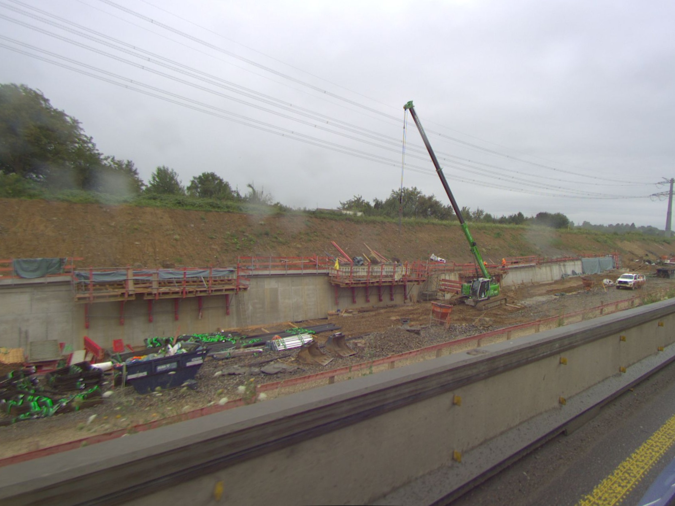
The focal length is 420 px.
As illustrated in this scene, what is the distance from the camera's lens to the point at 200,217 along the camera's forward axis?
41.7 meters

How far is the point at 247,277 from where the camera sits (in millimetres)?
34593

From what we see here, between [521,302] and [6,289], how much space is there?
41.8 metres

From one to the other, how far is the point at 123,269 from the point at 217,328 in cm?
773

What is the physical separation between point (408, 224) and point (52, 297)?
142 feet

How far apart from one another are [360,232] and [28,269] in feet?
111

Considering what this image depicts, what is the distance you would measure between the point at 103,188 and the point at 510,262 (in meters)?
56.4

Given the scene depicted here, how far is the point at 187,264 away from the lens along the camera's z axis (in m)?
34.6

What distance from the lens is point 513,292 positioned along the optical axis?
48196 millimetres

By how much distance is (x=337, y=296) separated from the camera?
3926 cm

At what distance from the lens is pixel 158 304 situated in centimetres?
3043

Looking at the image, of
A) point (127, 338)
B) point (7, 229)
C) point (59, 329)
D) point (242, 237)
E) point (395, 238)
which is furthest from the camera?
point (395, 238)

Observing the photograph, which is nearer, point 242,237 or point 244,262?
point 244,262

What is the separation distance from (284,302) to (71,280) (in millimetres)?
15383

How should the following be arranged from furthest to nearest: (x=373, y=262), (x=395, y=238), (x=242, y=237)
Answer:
(x=395, y=238), (x=373, y=262), (x=242, y=237)

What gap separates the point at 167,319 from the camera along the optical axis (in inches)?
1206

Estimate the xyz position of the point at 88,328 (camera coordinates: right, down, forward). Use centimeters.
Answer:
(-1604, 470, 2782)

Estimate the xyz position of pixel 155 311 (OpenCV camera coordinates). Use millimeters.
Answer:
(-12837, 4012, 30254)

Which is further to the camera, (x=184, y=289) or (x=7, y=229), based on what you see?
(x=7, y=229)

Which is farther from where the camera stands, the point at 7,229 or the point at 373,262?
the point at 373,262

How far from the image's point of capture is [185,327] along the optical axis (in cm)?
3128

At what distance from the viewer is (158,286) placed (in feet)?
98.5

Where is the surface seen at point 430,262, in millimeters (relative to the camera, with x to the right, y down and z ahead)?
(10579, 1053, 47014)
